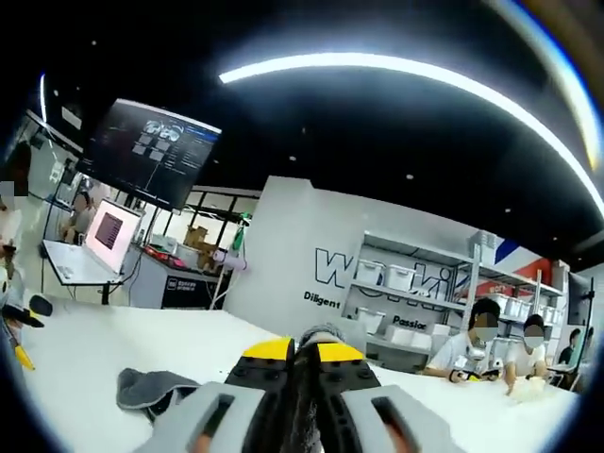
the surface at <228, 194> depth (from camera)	4.14 metres
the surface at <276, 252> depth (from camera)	3.00 metres
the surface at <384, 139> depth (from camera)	2.13 metres
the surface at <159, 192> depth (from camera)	0.53 metres
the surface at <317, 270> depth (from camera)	2.75 metres
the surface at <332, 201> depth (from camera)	3.05 metres
